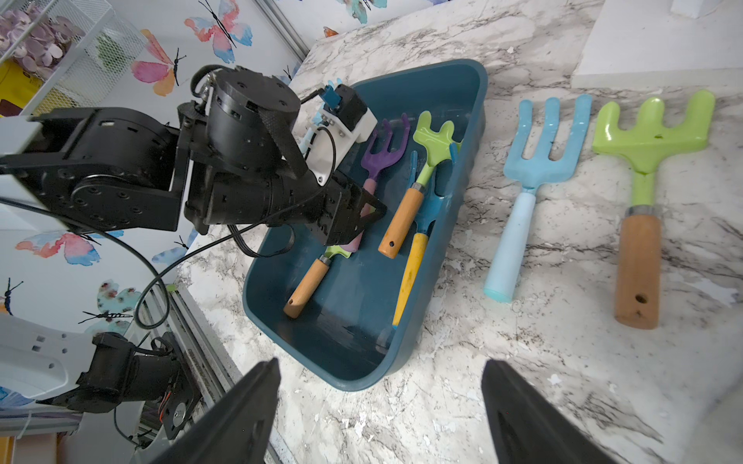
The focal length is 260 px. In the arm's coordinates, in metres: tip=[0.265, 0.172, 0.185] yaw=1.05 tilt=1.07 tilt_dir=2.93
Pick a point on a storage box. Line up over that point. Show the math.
Storage box: at (341, 333)
Spot straight below the gripper: (474, 388)
Offset right in the picture: about -0.145 m
Offset up in the picture: about 0.054 m
Picture right, in the arm's axes = (cos(yaw), sin(yaw)) = (cos(1.05), sin(1.05)) = (0.498, 0.867)
Picture up, in the arm's axes = (-sin(yaw), cos(yaw)) = (-0.867, 0.498)
Move = offset right * picture right + offset up * picture up = -0.145 * (0.498, 0.867) + 0.054 * (-0.867, 0.498) = (-0.119, -0.099) m
New position = tip + move = (0.265, 0.172) + (-0.119, -0.099) = (0.146, 0.073) m
Length of the move = sqrt((-0.119)^2 + (-0.099)^2) = 0.155 m
Lined up before the move (within 0.02 m)? 0.155 >= 0.02, so no
